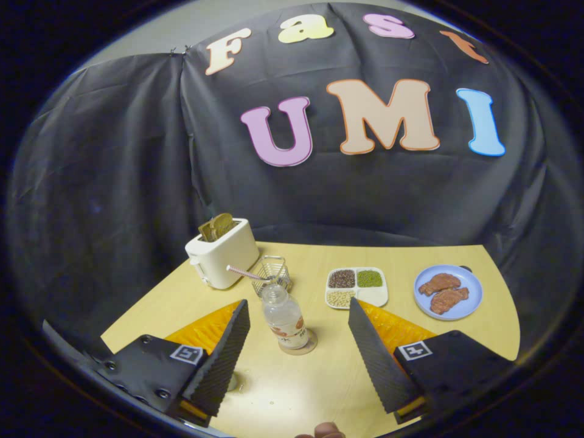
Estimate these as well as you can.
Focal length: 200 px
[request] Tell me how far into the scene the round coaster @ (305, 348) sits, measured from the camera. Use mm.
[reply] ~314 millimeters.
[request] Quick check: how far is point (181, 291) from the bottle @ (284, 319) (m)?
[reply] ~0.464 meters.
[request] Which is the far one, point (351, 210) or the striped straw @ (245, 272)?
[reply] Point (351, 210).
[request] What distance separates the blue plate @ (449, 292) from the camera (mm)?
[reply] ~328 millimeters.
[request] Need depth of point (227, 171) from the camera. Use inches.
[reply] ~34.4 inches.
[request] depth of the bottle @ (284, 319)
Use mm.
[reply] ~252 millimeters.
